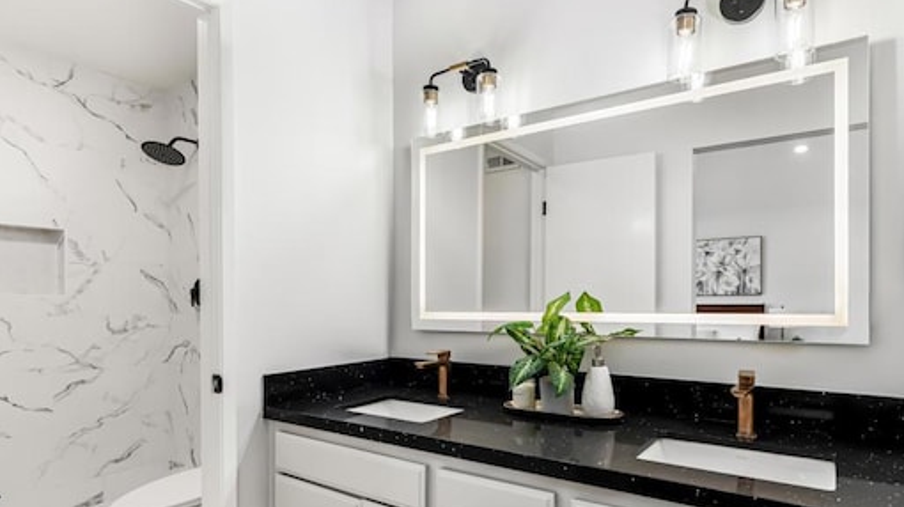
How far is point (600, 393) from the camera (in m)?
1.571
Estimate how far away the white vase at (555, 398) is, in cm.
165.7
